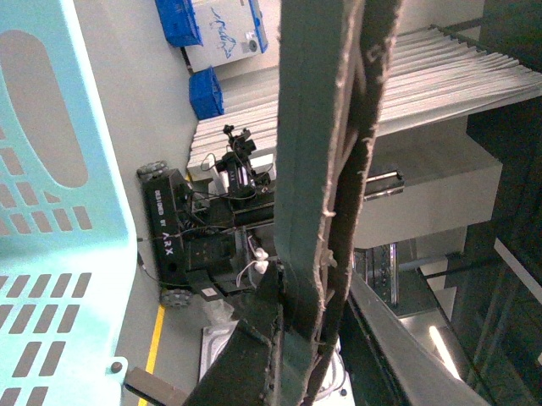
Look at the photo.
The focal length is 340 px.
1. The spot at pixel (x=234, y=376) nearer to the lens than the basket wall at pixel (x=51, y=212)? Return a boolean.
true
